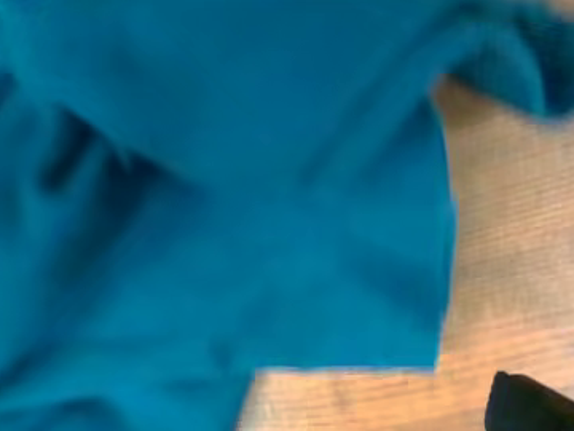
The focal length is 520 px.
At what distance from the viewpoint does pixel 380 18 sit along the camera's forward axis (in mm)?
165

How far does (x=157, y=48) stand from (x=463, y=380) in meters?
0.16

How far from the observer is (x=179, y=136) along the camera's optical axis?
18.2 cm

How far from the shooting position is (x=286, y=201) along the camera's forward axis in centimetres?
18.2

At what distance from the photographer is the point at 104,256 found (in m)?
0.19

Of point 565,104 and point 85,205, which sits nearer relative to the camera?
point 565,104

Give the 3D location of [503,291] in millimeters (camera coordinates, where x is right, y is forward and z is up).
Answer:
(72, 179, -25)

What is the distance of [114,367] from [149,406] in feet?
0.07

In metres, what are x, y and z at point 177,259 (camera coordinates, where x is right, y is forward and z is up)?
(-0.041, 0.190, -0.016)

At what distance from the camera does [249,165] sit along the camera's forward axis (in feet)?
0.59

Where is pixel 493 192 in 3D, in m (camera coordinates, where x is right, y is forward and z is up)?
(0.067, 0.174, 0.008)

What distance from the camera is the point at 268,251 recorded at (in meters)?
0.19

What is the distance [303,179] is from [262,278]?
0.128ft

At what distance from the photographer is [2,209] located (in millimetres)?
194

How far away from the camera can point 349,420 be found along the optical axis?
7.61 inches

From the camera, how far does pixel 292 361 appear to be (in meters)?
0.19

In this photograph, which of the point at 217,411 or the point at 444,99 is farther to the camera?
the point at 217,411

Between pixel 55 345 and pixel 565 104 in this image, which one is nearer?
pixel 565 104

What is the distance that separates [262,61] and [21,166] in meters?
0.10

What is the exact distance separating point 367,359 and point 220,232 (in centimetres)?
6.9

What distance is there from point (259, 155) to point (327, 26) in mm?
48
